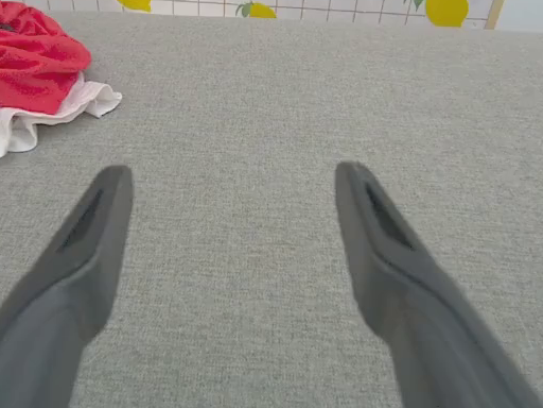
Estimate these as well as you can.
Input: depth from camera for the surface at (x=109, y=249)
[mm]
Output: Measured from the camera, the surface at (x=109, y=249) is 87 millimetres away.
Input: How much distance separates the camera from the surface at (x=467, y=247) in mm?
Output: The camera is separated from the surface at (x=467, y=247) by 253 millimetres.
Input: Work out how far the surface at (x=529, y=341) is from the camera's viewpoint. [mm]
Output: Looking through the camera, the surface at (x=529, y=341) is about 222 millimetres away.
Input: The surface at (x=473, y=184) and the surface at (x=118, y=377): which one is nearer to the camera?
Output: In this photo, of the surface at (x=473, y=184) and the surface at (x=118, y=377), the one closer to the camera is the surface at (x=118, y=377).
Input: For this photo, is the surface at (x=480, y=64) or the surface at (x=177, y=261) closer to the camera?
Output: Of the surface at (x=480, y=64) and the surface at (x=177, y=261), the lower depth value goes to the surface at (x=177, y=261).
Input: Calculate the distance from the surface at (x=480, y=64) to the surface at (x=473, y=184). [mm]
Output: The 3D distance between the surface at (x=480, y=64) and the surface at (x=473, y=184) comes to 161 millimetres.
